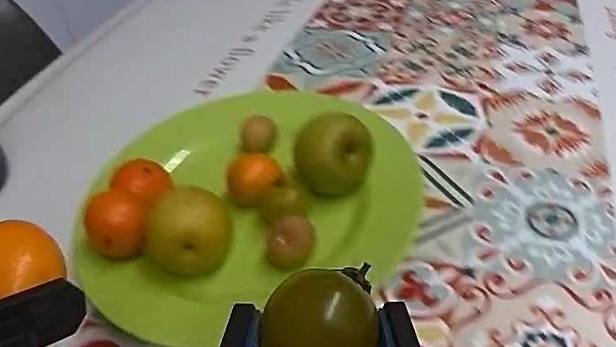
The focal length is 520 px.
Input: Someone wants to drag the large orange seen at 16,254 to the lime-green plate seen at 368,224. Do they drag it right or left in the picture?
Output: right
Input: Relative to the green apple seen at 331,152, how far left/right, up/down and forward/back is the lime-green plate seen at 368,224, using the camera's directions?
Output: right 21 mm, then down 41 mm, then back 6 mm
Input: Tell me whether the large orange seen at 16,254 needs to go down or up in the image to reach the green apple seen at 331,152.
Output: up
